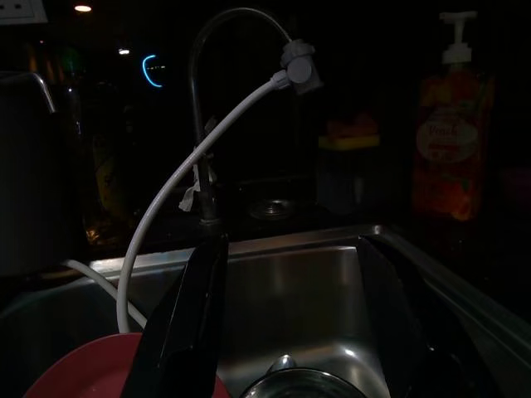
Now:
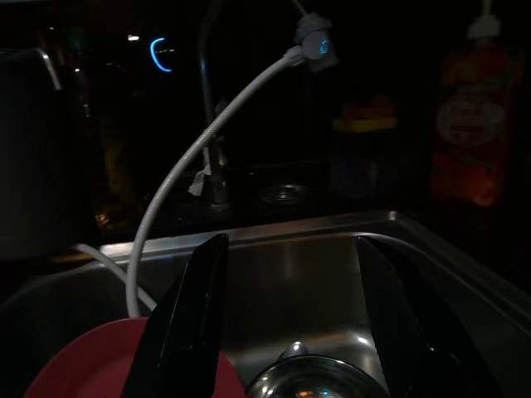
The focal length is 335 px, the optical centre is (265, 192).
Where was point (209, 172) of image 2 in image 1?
[198, 189]
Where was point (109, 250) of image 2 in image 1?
[98, 266]
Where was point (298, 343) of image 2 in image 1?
[286, 356]
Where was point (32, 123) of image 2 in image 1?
[25, 142]
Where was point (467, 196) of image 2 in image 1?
[446, 210]
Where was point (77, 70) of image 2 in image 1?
[70, 90]
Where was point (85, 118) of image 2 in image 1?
[77, 137]
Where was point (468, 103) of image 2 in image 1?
[445, 123]
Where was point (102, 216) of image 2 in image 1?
[92, 232]
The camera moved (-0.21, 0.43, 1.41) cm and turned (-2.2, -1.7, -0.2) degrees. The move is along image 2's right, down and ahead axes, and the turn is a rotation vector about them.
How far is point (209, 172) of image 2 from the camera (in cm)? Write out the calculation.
Match in image 1: (198, 189)
Lens distortion: small
Corrected for the turn = (198, 189) rotated by (2.2, 1.7, 0.2) degrees = (208, 176)
Parallax in y = 176 − 172 = 4 px, too small to triangulate
Depth by eye ≈ 45.4 cm
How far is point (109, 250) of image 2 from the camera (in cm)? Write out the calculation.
Match in image 1: (98, 266)
Lens distortion: small
Corrected for the turn = (98, 266) rotated by (2.2, 1.7, 0.2) degrees = (111, 251)
Parallax in x = 111 − 109 = 2 px, too small to triangulate
Depth by eye ≈ 44.9 cm
